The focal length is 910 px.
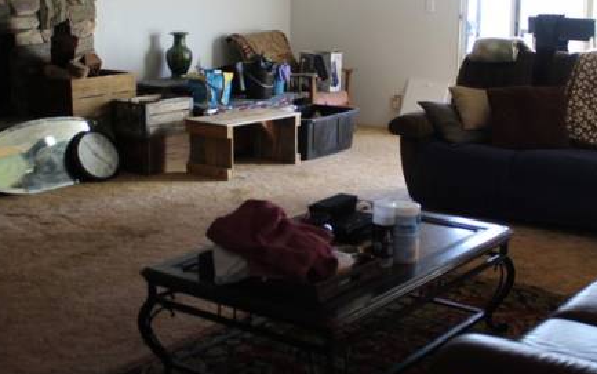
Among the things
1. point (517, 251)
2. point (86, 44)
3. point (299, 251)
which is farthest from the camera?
point (86, 44)

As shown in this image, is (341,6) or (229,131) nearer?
(229,131)

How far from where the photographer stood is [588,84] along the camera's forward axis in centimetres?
497

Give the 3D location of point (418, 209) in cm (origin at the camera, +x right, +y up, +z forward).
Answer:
(39, -7, 293)

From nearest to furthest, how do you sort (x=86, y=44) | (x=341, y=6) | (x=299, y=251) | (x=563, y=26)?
(x=299, y=251), (x=563, y=26), (x=86, y=44), (x=341, y=6)

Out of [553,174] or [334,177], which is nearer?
[553,174]

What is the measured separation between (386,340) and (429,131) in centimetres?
191

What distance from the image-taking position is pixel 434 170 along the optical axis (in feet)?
16.2

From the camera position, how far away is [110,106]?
597cm

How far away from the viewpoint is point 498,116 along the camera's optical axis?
16.2 feet

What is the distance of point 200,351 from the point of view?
126 inches

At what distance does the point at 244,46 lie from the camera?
7.43 meters

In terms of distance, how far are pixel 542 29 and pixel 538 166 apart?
1.01m

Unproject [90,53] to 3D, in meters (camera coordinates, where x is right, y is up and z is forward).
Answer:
(-1.38, 0.89, 6.04)

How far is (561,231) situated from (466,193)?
0.52m

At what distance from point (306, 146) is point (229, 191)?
1.02 metres

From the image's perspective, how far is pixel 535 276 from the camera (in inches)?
158

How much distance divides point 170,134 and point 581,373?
438cm

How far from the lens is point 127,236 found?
459cm

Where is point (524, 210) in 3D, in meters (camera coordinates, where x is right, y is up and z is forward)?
(1.18, -0.12, 4.73)

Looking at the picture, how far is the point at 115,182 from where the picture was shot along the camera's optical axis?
226 inches

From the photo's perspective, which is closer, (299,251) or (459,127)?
(299,251)

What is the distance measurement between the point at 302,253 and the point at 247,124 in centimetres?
381
